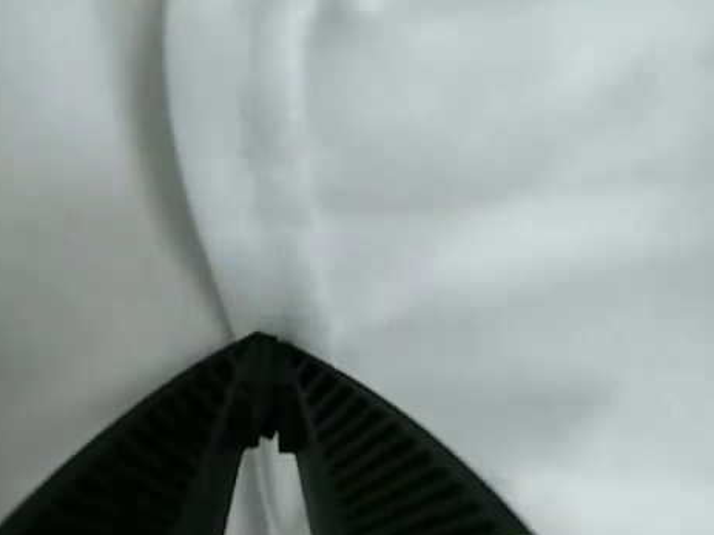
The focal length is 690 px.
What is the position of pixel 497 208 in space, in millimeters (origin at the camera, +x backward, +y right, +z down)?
(-127, 25, -11)

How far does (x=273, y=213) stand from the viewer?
12.1 centimetres

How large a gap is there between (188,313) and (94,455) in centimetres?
3.6

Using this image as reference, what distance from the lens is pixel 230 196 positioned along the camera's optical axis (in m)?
0.119

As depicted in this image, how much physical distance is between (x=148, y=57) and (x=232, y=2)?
1.7cm

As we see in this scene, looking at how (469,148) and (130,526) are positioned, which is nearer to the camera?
(130,526)

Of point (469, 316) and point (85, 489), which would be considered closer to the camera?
point (85, 489)

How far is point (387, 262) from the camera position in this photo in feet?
0.419

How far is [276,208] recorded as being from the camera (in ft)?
0.395

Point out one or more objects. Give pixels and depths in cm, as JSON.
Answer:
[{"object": "shirt", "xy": [264, 196], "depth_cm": 11.9}]

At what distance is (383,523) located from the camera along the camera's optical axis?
89 millimetres

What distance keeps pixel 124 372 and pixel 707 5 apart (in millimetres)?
121

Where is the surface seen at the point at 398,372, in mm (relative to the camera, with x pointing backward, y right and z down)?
(-137, 8, 20)

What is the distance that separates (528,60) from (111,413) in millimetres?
100

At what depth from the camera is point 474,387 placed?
5.54 inches

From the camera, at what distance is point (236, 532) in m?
0.142

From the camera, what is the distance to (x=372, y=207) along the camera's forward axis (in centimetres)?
12.3

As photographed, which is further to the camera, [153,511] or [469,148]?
[469,148]
